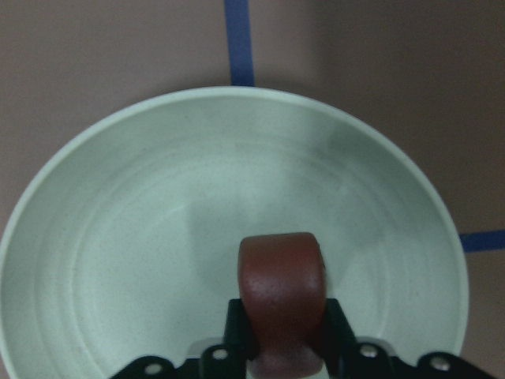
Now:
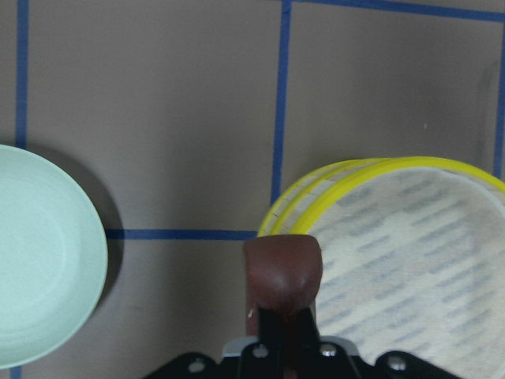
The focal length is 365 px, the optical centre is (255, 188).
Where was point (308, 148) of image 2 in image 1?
out of view
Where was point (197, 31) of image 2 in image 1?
out of view
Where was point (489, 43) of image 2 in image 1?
out of view
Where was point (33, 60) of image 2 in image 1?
out of view
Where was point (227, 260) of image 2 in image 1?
out of view
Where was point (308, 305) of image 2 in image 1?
on the gripper
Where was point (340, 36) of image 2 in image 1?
out of view
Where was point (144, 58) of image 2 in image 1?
out of view
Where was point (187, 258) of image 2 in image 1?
out of view
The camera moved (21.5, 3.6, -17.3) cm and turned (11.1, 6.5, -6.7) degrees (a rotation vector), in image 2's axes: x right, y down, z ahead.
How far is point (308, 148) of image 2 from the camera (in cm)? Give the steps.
Same point in image 1: out of view, so can't triangulate
Estimated depth: about 37.0 cm
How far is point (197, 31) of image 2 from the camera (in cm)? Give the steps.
Same point in image 1: out of view, so can't triangulate
Estimated depth: about 35.1 cm
